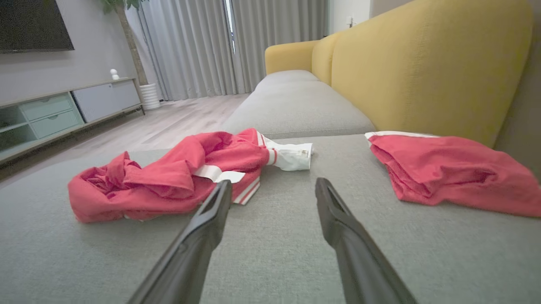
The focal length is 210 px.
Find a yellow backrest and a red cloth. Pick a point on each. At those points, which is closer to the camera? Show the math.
Yellow backrest: pixel (429, 60), depth ≈ 49.2 cm
Red cloth: pixel (119, 197), depth ≈ 24.0 cm
Compare the depths: 24.0 < 49.2
Answer: red cloth
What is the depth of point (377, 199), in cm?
25.9
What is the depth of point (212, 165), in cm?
27.2
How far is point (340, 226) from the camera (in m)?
0.08
